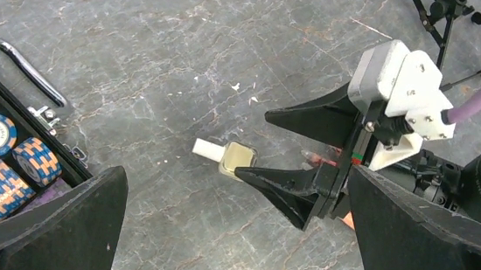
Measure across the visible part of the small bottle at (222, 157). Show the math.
Actual size ≈ 2.9 cm
Edges: (218, 168), (229, 142)
Size in pixels = √((229 − 218)² + (168 − 142)²) = 28 px
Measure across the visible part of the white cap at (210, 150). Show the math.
Actual size ≈ 3.1 cm
Edges: (194, 145), (223, 155)
Size in pixels = √((223 − 194)² + (155 − 145)²) = 31 px
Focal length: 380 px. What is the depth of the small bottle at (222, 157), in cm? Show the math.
Distance = focal length × actual size / size in pixels = 380 × 2.9 / 28 = 39.4 cm
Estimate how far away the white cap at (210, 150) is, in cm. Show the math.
Distance = focal length × actual size / size in pixels = 380 × 3.1 / 31 = 38.0 cm
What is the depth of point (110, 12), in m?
0.413
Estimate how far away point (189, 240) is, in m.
0.363
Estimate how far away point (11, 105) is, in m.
0.321
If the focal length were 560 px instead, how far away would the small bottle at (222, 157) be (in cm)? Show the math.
Distance = focal length × actual size / size in pixels = 560 × 2.9 / 28 = 58.0 cm
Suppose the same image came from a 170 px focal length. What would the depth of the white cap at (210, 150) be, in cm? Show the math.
Distance = focal length × actual size / size in pixels = 170 × 3.1 / 31 = 17.0 cm
